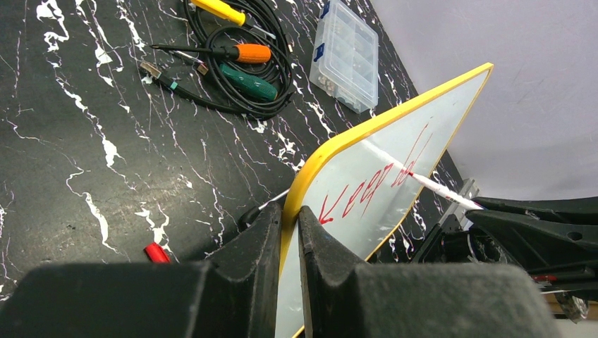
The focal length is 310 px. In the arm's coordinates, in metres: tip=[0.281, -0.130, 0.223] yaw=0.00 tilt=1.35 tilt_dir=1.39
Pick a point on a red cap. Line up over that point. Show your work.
Red cap: at (156, 253)
Where the gripper would land: (288, 208)
Offset right in the picture ≈ -0.007 m
Offset up in the picture ≈ 0.001 m
Picture right, in the arm's axes = (cos(yaw), sin(yaw)) = (cos(0.00), sin(0.00)) = (1.000, 0.000)
Picture up, in the arm's axes = (-sin(yaw), cos(yaw)) = (0.000, 1.000)
Move = offset right × picture right + offset up × picture up = -0.007 × (1.000, 0.000) + 0.001 × (0.000, 1.000) = (-0.007, 0.001) m
Target = tip + move = (0.281, -0.130) + (-0.007, 0.001) = (0.274, -0.129) m
Distance to move = √((-0.007)² + 0.001²) = 0.007 m
Lined up already (within 0.02 m)? 0.007 < 0.02, so yes
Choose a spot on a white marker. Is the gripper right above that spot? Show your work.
White marker: at (470, 205)
Where the gripper would land: (288, 208)
Offset right in the picture ≈ 0.232 m
Offset up in the picture ≈ 0.045 m
Picture right, in the arm's axes = (cos(yaw), sin(yaw)) = (cos(0.00), sin(0.00)) = (1.000, 0.000)
Picture up, in the arm's axes = (-sin(yaw), cos(yaw)) = (0.000, 1.000)
Move = offset right × picture right + offset up × picture up = 0.232 × (1.000, 0.000) + 0.045 × (0.000, 1.000) = (0.232, 0.045) m
Target = tip + move = (0.281, -0.130) + (0.232, 0.045) = (0.513, -0.085) m
Distance to move = √(0.232² + 0.045²) = 0.236 m
Lined up (within 0.02 m)? 0.236 ≥ 0.02, so no
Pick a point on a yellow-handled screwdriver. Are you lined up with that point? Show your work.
Yellow-handled screwdriver: at (242, 21)
Where the gripper would land: (288, 208)
Offset right in the picture ≈ 0.049 m (measured in the arm's xy plane; from this camera angle, the point appears left of the landing spot)
Offset up in the picture ≈ 0.333 m
Picture right, in the arm's axes = (cos(yaw), sin(yaw)) = (cos(0.00), sin(0.00)) = (1.000, 0.000)
Picture up, in the arm's axes = (-sin(yaw), cos(yaw)) = (0.000, 1.000)
Move = offset right × picture right + offset up × picture up = 0.049 × (1.000, 0.000) + 0.333 × (0.000, 1.000) = (0.049, 0.333) m
Target = tip + move = (0.281, -0.130) + (0.049, 0.333) = (0.330, 0.203) m
Distance to move = √(0.049² + 0.333²) = 0.337 m
Lined up (within 0.02 m)? 0.337 ≥ 0.02, so no
